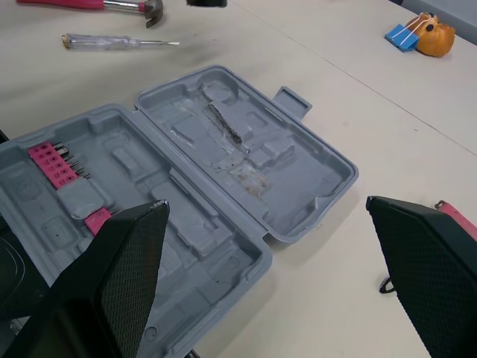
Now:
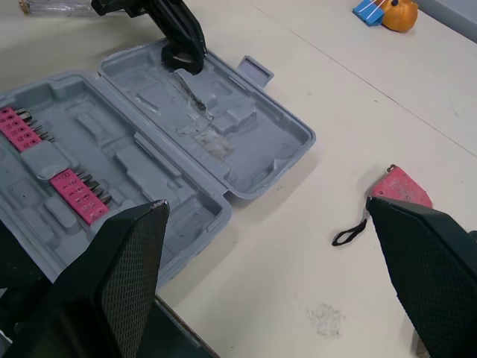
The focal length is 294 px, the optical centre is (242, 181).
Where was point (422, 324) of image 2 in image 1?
on the gripper
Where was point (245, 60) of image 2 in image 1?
[282, 91]
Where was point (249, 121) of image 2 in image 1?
[286, 155]
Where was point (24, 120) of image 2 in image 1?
[61, 155]
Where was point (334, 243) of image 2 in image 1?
[382, 290]
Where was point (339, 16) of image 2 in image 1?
[372, 42]
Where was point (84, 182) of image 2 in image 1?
hidden
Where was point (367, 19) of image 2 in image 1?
[400, 44]
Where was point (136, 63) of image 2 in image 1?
[171, 94]
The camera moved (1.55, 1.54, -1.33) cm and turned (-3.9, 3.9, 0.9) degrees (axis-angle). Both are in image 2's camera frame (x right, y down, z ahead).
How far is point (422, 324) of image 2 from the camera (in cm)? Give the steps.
Match in image 1: it moves with the camera, so can't triangulate
Depth by eye ≈ 7.4 cm
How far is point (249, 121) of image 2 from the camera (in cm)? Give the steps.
Match in image 1: (286, 155)
Lens distortion: small
With the camera's turn undone = (286, 155) rotated by (3.9, -3.9, -0.9) degrees = (265, 134)
Shift in x = 265 - 249 = 16 px
Pixels from centre = 265 - 242 = 23 px
Depth = (focal length * move right - pixels from centre * move ahead) / shift = (294 * 1.55 - 23 * (-1.33)) / 16 = (455.7 - (-30.59)) / 16 = 486.29 / 16 = 30.4 cm
